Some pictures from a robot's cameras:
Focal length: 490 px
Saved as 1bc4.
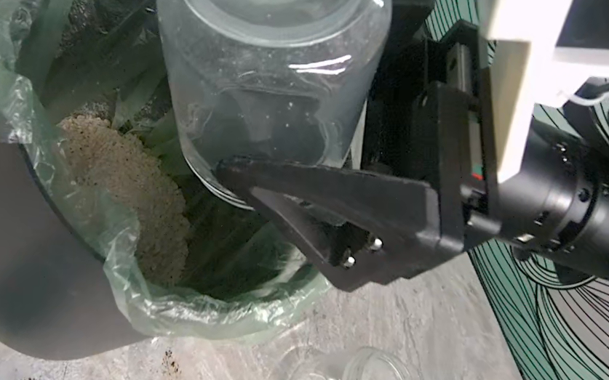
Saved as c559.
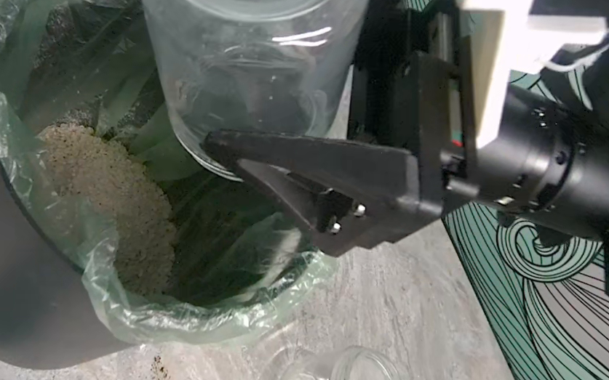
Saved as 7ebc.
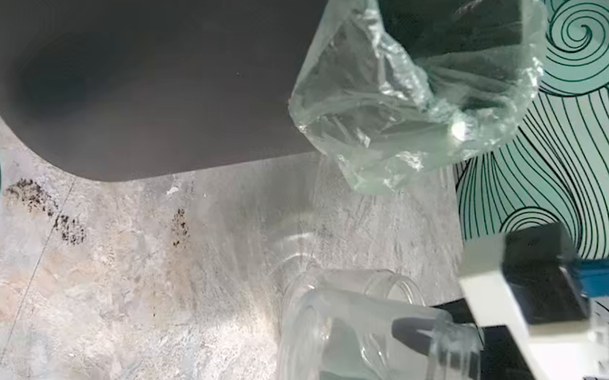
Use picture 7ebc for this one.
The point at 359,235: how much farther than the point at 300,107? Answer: 15.6 inches
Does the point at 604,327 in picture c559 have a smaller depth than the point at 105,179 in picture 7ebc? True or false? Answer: false
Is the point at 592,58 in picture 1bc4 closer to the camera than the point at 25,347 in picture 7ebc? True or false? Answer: true
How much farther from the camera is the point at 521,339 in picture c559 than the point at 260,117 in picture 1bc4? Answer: 26.7 inches
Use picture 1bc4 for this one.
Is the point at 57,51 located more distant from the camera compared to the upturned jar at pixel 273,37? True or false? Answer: true
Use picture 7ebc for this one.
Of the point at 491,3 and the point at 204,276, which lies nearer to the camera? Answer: the point at 491,3
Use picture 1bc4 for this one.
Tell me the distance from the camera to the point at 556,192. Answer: 8.6 inches
